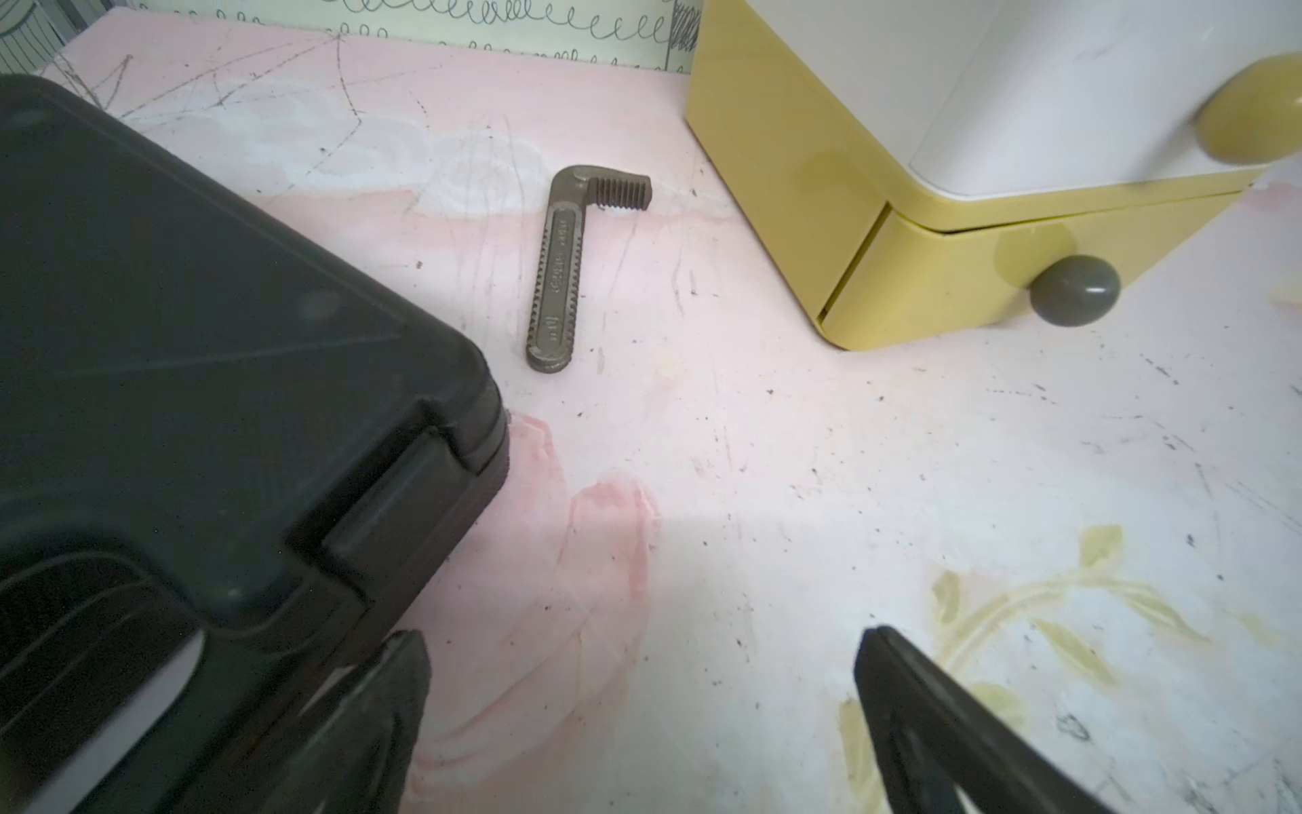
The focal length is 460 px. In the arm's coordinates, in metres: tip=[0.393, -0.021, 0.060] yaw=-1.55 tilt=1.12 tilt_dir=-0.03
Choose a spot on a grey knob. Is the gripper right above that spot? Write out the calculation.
Grey knob: at (1074, 289)
Going straight down, the gripper lands at: (626, 685)
Gap right in the image ≈ 0.178 m
Gap up in the image ≈ 0.127 m
Image right, in the arm's axes = (cos(yaw), sin(yaw)) = (cos(-1.55), sin(-1.55)) = (0.021, -1.000)
Image up, in the arm's axes = (-sin(yaw), cos(yaw)) = (1.000, 0.021)
Move = gap right × image right + gap up × image up = 0.178 × (0.021, -1.000) + 0.127 × (1.000, 0.021) = (0.131, -0.175) m
Target = tip + move = (0.393, -0.021) + (0.131, -0.175) = (0.524, -0.196) m
Distance to move = √(0.131² + (-0.175)²) = 0.219 m
Lined up (within 0.02 m)? 0.219 ≥ 0.02, so no
